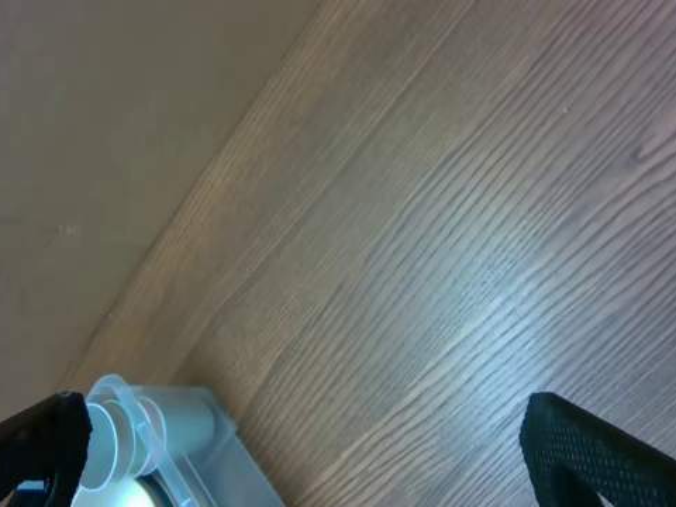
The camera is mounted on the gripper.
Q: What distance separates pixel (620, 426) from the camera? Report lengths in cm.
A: 35.4
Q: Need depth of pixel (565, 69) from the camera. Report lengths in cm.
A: 40.8
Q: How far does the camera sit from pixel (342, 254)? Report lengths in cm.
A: 48.2
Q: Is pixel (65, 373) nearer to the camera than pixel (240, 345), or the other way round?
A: pixel (240, 345)
